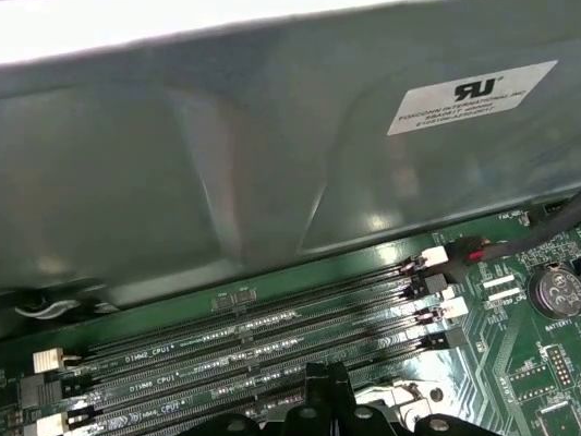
How far off is pixel column 31, row 408 from whoever took this picture? Answer in a sentence.
Pixel column 31, row 408 sits about 0.154m away.
Tell me which of the grey case wall located at column 282, row 160 and pixel column 482, row 234 sits nearer to the lens. Reply in plain English.
Looks like the grey case wall located at column 282, row 160.
Measure pixel column 482, row 234 to the grey case wall located at column 282, row 160, straight line. Tell me briefly.
roughly 0.140m
